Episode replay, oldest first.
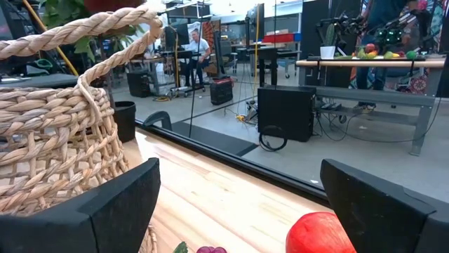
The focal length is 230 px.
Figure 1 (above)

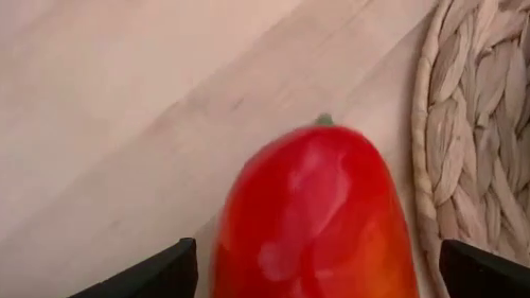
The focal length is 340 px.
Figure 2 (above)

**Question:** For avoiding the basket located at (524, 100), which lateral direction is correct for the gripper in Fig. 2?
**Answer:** left

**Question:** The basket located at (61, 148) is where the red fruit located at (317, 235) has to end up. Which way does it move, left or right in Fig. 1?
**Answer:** left

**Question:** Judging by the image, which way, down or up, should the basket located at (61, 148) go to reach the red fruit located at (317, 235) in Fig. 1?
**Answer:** down

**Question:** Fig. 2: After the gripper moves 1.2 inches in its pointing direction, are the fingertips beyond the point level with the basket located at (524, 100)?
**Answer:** no

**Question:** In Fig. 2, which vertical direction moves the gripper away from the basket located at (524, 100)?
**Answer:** down

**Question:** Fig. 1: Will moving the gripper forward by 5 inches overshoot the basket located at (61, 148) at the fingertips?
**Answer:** yes

